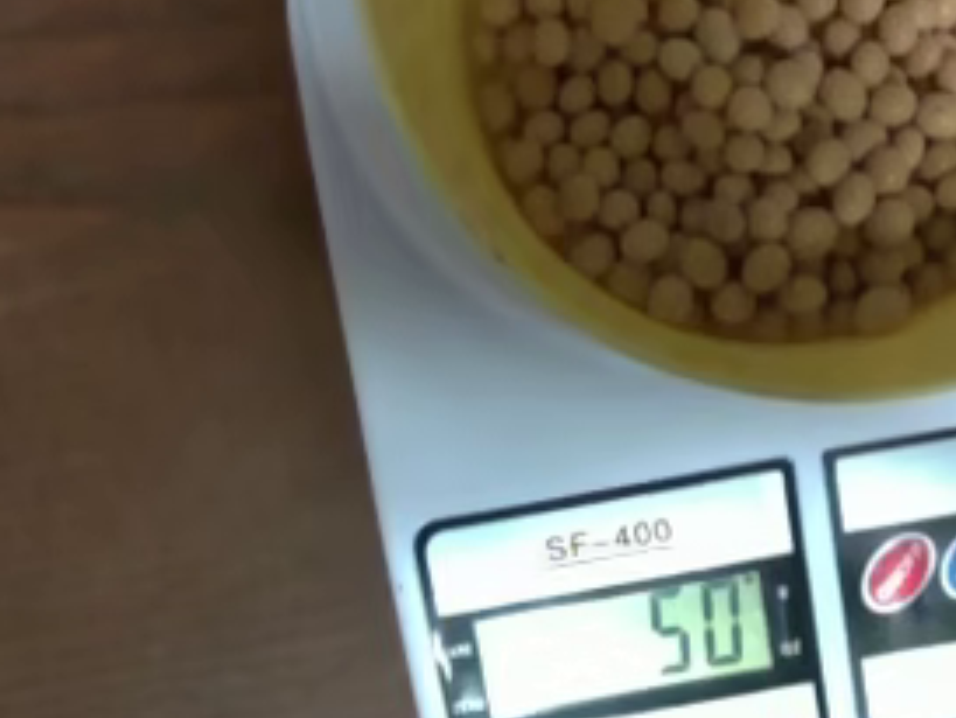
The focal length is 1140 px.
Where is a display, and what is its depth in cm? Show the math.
Location: (649, 639)
Edges: (484, 673), (765, 615)
Apparent size = √((765 − 484)² + (673 − 615)²) = 287 px
True size ≈ 5.1 cm
Distance from the camera = focal length × true size ÷ apparent size = 1140 × 5.1 ÷ 287 = 20.3 cm
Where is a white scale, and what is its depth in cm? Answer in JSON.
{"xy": [751, 597], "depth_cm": 20.3}
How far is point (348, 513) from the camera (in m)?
0.223
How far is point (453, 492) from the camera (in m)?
0.200
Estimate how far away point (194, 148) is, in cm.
22.1
